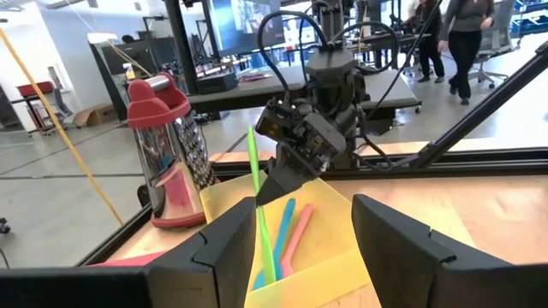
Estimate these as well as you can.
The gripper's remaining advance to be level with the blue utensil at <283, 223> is 0.28 m.
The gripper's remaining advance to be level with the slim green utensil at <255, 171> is 0.23 m.
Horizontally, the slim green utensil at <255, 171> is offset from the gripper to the left.
